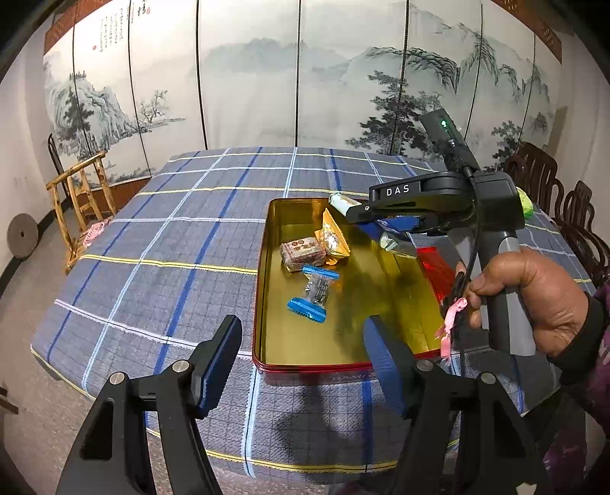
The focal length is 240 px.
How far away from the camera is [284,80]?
0.867 meters

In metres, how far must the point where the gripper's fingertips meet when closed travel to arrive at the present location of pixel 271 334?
0.111

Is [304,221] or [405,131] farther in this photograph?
[405,131]

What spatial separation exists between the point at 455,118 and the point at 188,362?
1.469 meters

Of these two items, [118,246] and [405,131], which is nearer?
[118,246]

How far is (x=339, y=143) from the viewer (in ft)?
3.565

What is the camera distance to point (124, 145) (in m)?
1.059

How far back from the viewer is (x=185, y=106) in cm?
92.9

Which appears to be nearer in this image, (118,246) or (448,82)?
(118,246)

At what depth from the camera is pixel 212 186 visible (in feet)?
1.502

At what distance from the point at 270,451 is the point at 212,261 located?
0.240m

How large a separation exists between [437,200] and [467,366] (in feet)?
0.619

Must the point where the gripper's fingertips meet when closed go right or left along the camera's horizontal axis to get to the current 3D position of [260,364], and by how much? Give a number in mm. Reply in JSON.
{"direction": "left", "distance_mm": 32}

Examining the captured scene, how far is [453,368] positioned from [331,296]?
165mm

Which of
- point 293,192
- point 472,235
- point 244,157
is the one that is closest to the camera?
point 472,235

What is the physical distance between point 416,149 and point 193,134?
1215mm

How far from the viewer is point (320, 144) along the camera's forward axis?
1103 millimetres

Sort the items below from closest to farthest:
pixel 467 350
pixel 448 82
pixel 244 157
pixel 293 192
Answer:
pixel 467 350, pixel 293 192, pixel 244 157, pixel 448 82

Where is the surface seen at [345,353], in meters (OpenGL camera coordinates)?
(0.041, -0.094, -0.216)

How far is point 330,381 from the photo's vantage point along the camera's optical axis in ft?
0.601

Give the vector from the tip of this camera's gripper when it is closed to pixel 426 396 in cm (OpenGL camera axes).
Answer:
(4.0, -1.0, 7.1)

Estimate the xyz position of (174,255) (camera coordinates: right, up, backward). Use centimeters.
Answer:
(-18.7, 0.5, -30.5)

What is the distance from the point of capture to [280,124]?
1.031m

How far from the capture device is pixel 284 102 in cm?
94.8

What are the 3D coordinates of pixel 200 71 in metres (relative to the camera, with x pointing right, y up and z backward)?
(-0.506, 0.924, -0.794)

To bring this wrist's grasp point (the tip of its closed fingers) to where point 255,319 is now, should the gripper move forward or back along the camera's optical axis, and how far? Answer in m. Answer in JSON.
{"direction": "forward", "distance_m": 0.055}

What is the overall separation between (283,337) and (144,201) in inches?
17.23
